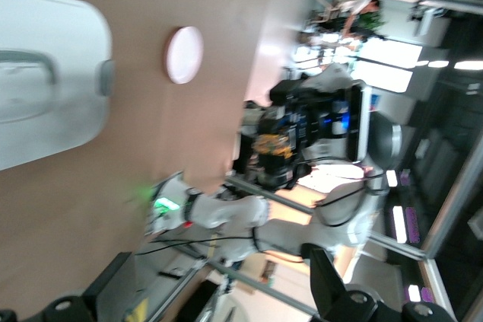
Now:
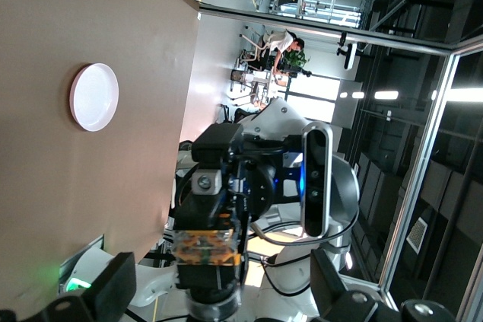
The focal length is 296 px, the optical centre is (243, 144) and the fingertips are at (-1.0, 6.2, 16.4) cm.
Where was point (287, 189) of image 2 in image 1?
[334, 128]
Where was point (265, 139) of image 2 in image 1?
[322, 91]
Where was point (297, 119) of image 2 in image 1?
[346, 77]
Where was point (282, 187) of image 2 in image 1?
[331, 127]
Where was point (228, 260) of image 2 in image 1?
[281, 153]
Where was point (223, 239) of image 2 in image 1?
[279, 141]
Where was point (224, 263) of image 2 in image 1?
[278, 154]
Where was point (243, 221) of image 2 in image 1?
[298, 142]
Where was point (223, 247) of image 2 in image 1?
[278, 145]
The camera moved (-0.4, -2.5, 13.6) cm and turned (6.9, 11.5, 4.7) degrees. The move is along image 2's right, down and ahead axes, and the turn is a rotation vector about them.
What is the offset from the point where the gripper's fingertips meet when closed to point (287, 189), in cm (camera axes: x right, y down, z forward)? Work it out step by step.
In image 1: (334, 128)
Lens distortion: small
Without the rotation = (334, 128) rotated by (-6.9, -11.5, -4.7) degrees = (272, 159)
Disparity in y = 159 - 189 = -30 px
Pixels from centre = 159 - 144 = 15 px
Depth = (focal length * move down - pixels from centre * move ahead) / disparity = (296 * (-2.5) - 15 * 13.6) / (-30) = (-740 - 204) / (-30) = -944 / (-30) = 31.5 cm
Right of the camera = (x - centre x) * depth / focal length = (287 - 243) * 31.5 / 296 = 4.7 cm
Down from the camera = (y - centre y) * depth / focal length = (189 - 144) * 31.5 / 296 = 4.8 cm
Offset = (right, down, depth) - fingertips = (4.7, 4.8, 31.5) - (-1.0, 6.2, 16.4) = (5.7, -1.4, 15.1) cm
Would the fingertips close on that exact spot? no
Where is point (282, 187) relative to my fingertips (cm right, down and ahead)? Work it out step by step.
In image 1: (331, 127)
Lens distortion: small
Without the rotation = (331, 127) rotated by (-6.9, -11.5, -4.7) degrees = (269, 158)
Disparity in y = 158 - 187 = -29 px
Pixels from centre = 158 - 144 = 14 px
Depth = (focal length * move down - pixels from centre * move ahead) / disparity = (296 * (-2.5) - 14 * 13.6) / (-29) = (-740 - 190.4) / (-29) = -930.4 / (-29) = 32.1 cm
Right of the camera = (x - centre x) * depth / focal length = (282 - 243) * 32.1 / 296 = 4.2 cm
Down from the camera = (y - centre y) * depth / focal length = (187 - 144) * 32.1 / 296 = 4.7 cm
Offset = (right, down, depth) - fingertips = (4.2, 4.7, 32.1) - (-1.0, 6.2, 16.4) = (5.2, -1.5, 15.7) cm
Would the fingertips close on that exact spot? no
